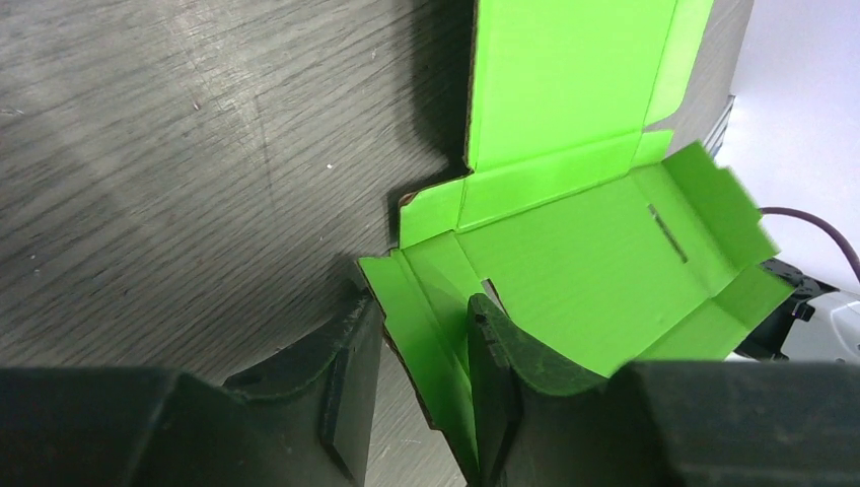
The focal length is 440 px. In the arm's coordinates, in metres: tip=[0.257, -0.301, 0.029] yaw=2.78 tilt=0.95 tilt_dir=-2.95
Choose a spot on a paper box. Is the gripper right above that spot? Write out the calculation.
Paper box: at (568, 233)
Going straight down, the gripper lands at: (422, 298)
Gap right in the picture ~ 0.083 m
Gap up in the picture ~ 0.001 m
Picture right, in the arm's axes = (cos(yaw), sin(yaw)) = (cos(2.78), sin(2.78)) = (-0.935, 0.354)
Picture up, in the arm's axes = (-sin(yaw), cos(yaw)) = (-0.354, -0.935)
Move = gap right * picture right + gap up * picture up = 0.083 * (-0.935, 0.354) + 0.001 * (-0.354, -0.935) = (-0.078, 0.028) m
New position = tip + move = (0.257, -0.301) + (-0.078, 0.028) = (0.179, -0.273) m
Distance to move = sqrt((-0.078)**2 + 0.028**2) = 0.083 m
Lined up (within 0.02 m)? 0.083 >= 0.02, so no
